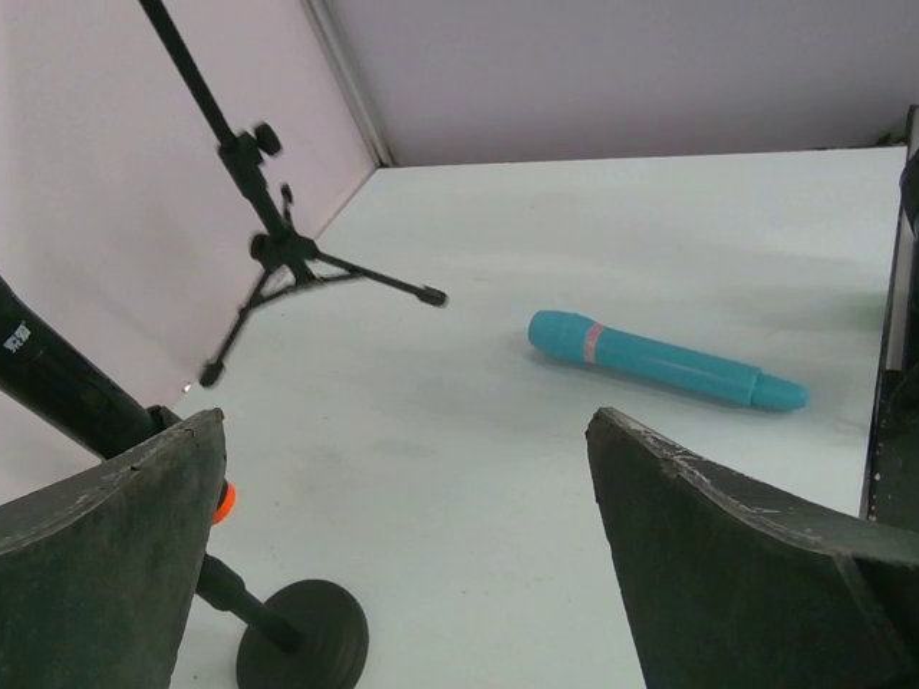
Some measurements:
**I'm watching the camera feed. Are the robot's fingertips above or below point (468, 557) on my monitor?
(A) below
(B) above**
(B) above

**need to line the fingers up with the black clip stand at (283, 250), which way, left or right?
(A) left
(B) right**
(A) left

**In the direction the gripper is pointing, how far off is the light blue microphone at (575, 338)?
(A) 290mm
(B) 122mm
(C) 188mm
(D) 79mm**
(A) 290mm

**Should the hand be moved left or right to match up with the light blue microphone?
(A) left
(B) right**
(B) right

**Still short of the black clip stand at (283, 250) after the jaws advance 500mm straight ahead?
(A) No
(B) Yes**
(A) No

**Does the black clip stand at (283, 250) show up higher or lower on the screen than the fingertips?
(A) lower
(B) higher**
(B) higher

